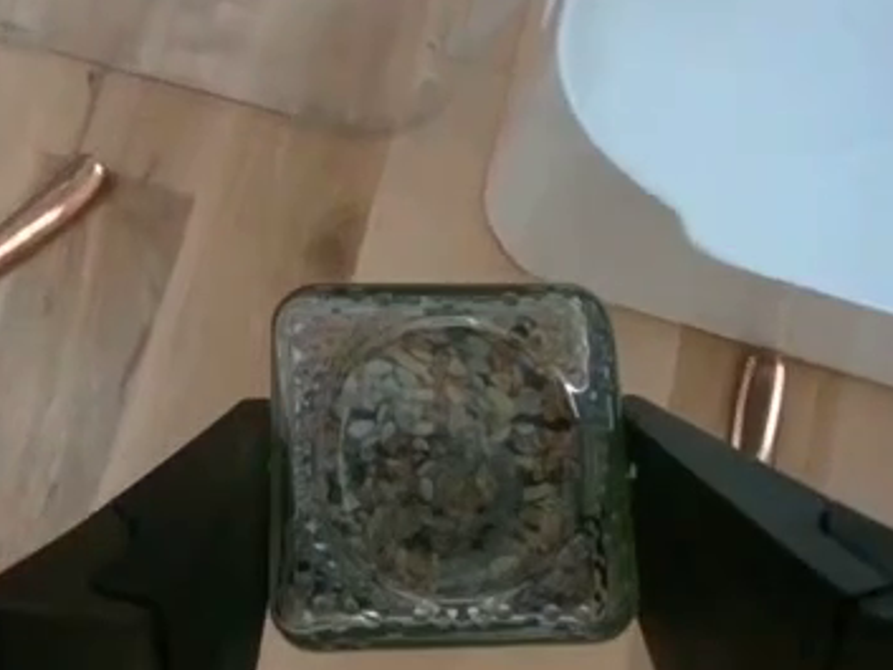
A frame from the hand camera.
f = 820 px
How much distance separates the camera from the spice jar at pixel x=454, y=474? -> 9 centimeters
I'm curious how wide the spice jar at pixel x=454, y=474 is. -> 4 centimeters
